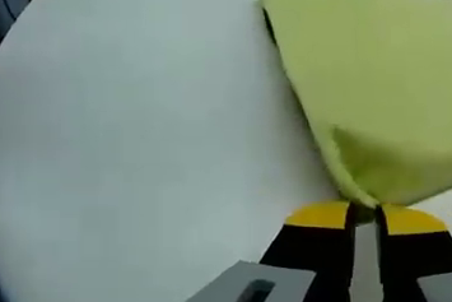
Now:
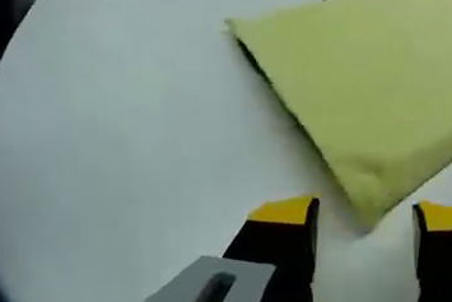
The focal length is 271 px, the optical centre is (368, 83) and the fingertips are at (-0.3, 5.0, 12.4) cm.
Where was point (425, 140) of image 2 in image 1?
[436, 152]
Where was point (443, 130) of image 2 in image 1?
out of view
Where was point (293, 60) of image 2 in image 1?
[313, 39]
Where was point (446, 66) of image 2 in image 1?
out of view
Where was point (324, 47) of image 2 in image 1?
[351, 34]
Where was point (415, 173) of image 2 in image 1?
[416, 185]
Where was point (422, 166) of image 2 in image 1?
[426, 178]
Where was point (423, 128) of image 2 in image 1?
[439, 139]
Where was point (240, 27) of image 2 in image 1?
out of view
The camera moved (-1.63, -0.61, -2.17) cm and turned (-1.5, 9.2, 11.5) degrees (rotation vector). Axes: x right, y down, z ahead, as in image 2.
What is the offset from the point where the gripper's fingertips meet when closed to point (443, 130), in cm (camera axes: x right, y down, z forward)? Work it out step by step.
Same point in image 1: out of view, so can't triangulate
Estimated depth ≈ 18.9 cm
Right of the camera ≈ 5.5 cm
Down from the camera ≈ 3.4 cm
Offset = (right, down, depth) − fingertips = (5.5, 3.4, 18.9) − (-0.3, 5.0, 12.4) = (5.8, -1.6, 6.5) cm
Would the fingertips close on that exact spot? no
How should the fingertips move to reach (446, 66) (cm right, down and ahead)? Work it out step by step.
Same point in image 1: out of view, so can't triangulate
Estimated depth ≈ 25.0 cm
Right of the camera ≈ 7.4 cm
Down from the camera ≈ -1.6 cm
Offset = (right, down, depth) − fingertips = (7.4, -1.6, 25.0) − (-0.3, 5.0, 12.4) = (7.7, -6.6, 12.6) cm
Would the fingertips close on that exact spot? no
